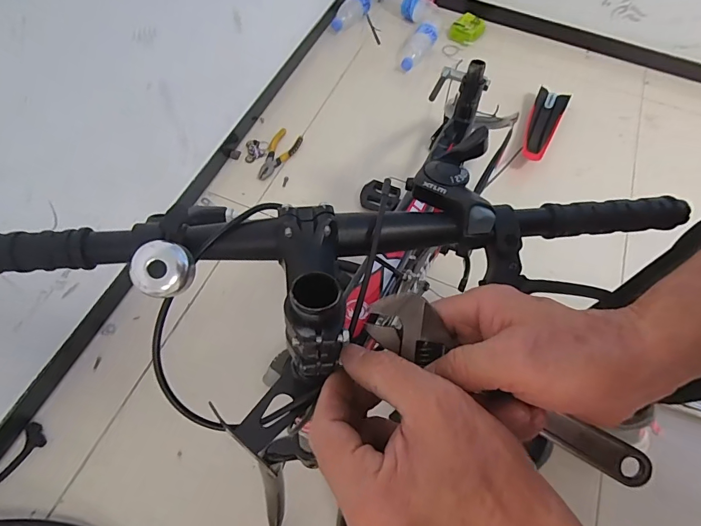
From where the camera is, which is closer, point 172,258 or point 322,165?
point 172,258

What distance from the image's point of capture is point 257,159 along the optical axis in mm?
980

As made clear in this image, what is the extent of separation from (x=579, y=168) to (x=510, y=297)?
0.994 meters

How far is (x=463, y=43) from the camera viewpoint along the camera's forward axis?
1.227m

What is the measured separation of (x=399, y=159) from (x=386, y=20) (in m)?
0.498

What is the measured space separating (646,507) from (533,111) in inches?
36.39

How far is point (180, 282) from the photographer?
0.820 ft

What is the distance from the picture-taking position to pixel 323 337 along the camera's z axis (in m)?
0.231

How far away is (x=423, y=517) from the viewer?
0.619 feet

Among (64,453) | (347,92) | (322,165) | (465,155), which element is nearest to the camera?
(465,155)

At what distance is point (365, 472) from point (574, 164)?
1103 mm

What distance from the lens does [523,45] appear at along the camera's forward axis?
1.254m

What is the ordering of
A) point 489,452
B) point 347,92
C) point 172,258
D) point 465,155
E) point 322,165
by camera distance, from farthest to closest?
point 347,92 > point 322,165 > point 465,155 > point 172,258 > point 489,452

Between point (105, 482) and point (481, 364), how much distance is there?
70.1cm

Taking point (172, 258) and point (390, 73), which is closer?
point (172, 258)

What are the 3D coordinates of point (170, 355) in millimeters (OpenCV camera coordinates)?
(-329, 168, 764)

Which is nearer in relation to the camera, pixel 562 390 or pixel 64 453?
pixel 562 390

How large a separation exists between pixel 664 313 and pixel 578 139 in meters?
1.048

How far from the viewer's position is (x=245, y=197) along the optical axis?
0.927m

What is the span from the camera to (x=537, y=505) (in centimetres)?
19.4

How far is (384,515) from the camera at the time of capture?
0.188 m

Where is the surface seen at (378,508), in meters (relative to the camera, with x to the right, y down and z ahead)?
(0.013, 0.110, 0.188)

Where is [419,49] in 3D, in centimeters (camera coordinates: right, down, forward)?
(19.4, -60.1, 117.9)
